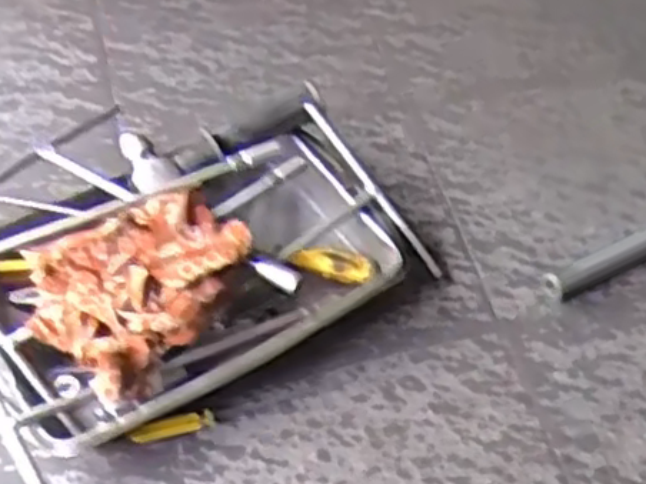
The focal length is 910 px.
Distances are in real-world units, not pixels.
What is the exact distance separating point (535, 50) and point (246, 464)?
23.45 inches

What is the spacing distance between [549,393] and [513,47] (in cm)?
45.8

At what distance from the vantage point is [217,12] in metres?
1.092

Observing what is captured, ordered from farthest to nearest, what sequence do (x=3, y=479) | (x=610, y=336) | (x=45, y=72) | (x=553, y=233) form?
(x=45, y=72), (x=553, y=233), (x=610, y=336), (x=3, y=479)

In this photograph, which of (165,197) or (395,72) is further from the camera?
(395,72)

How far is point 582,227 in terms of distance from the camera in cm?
87.9

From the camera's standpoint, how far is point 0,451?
2.401 feet

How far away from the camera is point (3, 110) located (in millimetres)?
973

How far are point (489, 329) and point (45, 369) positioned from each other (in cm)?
37.9

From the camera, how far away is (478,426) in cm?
75.0

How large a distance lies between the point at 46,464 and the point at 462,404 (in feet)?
1.103

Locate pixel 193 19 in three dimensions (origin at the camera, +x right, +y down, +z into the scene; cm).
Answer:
(-14.5, -25.2, 108.7)

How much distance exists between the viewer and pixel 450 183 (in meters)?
0.925

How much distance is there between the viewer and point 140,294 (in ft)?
2.448

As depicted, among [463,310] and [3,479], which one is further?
[463,310]

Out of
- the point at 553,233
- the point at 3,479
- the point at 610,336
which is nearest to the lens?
the point at 3,479

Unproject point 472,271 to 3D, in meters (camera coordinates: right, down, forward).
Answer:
(0.139, 0.028, 0.840)

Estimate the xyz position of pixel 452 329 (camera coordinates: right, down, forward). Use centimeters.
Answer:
(11.6, 7.8, 80.7)

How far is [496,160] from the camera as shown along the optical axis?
95.4 cm

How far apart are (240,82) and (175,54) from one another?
80 mm

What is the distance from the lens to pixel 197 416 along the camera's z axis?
74.0 centimetres

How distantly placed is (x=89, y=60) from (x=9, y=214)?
0.807ft

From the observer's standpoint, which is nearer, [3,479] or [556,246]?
[3,479]
